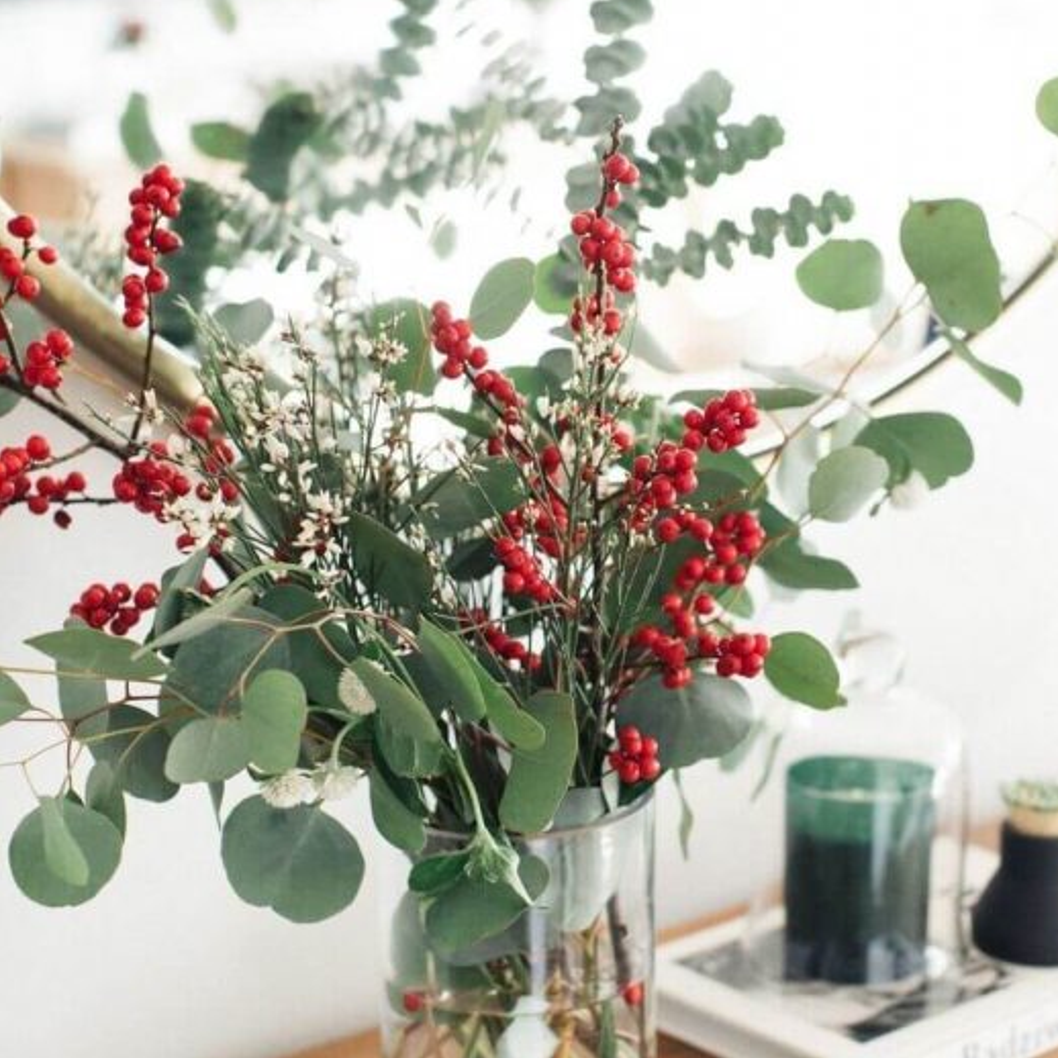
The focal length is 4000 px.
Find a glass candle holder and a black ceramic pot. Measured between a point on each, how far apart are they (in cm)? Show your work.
Glass candle holder: at (867, 844), depth ~ 193.8 cm
Black ceramic pot: at (1042, 901), depth ~ 196.9 cm
Offset across the image ~ 9.3 cm
Depth offset = 196.9 - 193.8 = 3.1 cm
Straight-line distance = sqrt(offset across the image**2 + depth offset**2) = sqrt(9.3**2 + 3.1**2) = 9.8 cm
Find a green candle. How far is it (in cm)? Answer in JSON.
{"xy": [858, 869], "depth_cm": 194.0}
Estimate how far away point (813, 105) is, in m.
2.081
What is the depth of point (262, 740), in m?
1.523
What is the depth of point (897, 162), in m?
2.118
